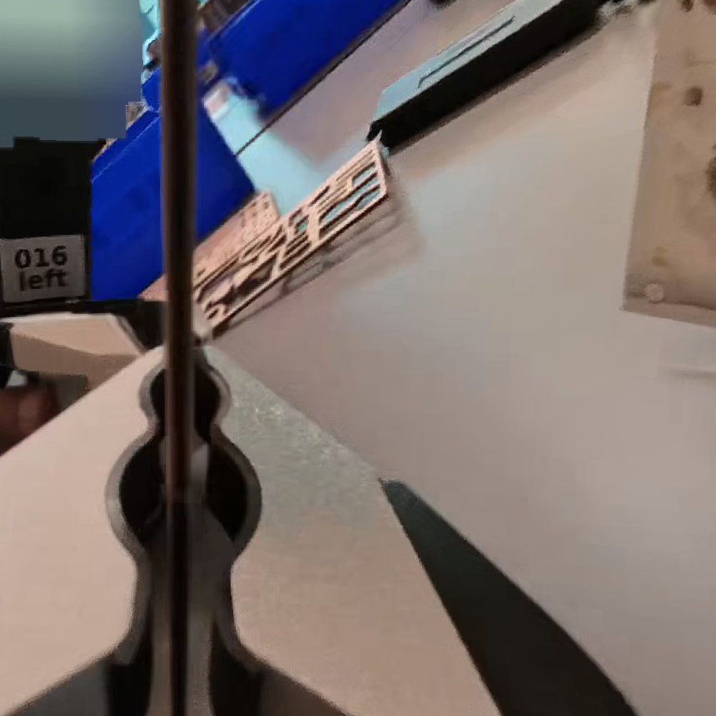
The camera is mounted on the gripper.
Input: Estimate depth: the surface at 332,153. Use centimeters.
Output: 54.9 cm
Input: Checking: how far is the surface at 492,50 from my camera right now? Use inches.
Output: 16.7 in
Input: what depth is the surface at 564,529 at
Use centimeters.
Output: 18.1 cm
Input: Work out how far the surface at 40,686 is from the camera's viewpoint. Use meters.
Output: 0.058 m
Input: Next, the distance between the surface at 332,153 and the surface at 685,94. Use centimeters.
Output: 39.1 cm
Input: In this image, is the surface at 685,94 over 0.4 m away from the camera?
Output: no
